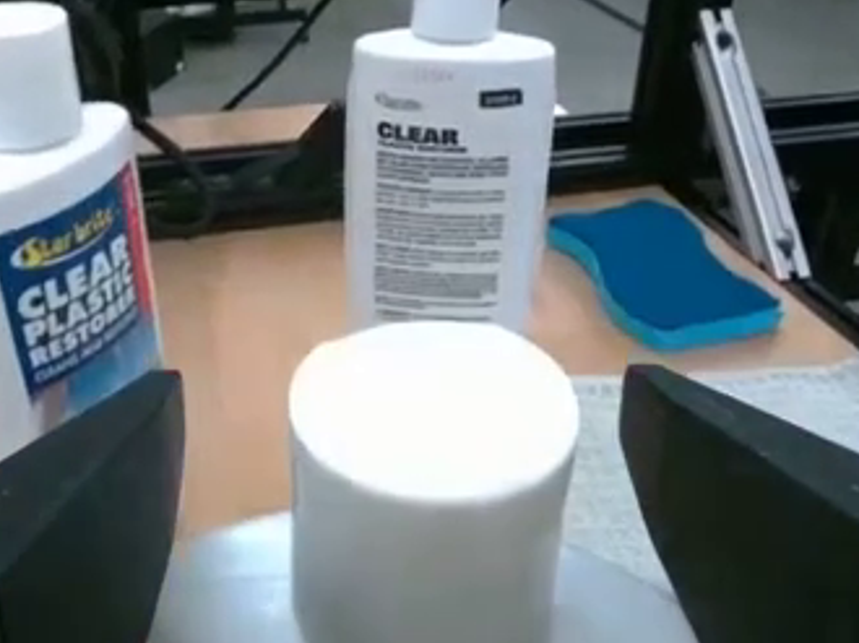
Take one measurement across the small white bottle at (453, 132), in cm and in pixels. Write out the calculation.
True size ≈ 6.7 cm
Endpoints: (346, 129), (549, 135)
Size in pixels = √((549 − 346)² + (135 − 129)²) = 203 px
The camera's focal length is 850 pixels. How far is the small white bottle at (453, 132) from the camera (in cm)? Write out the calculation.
Depth = focal length × true size ÷ size in pixels = 850 × 6.7 ÷ 203 = 28.1 cm
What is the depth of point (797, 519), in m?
0.07
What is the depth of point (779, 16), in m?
3.21
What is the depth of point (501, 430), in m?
0.07
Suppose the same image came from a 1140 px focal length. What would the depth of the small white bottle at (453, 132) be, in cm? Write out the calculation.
Depth = focal length × true size ÷ size in pixels = 1140 × 6.7 ÷ 203 = 37.6 cm
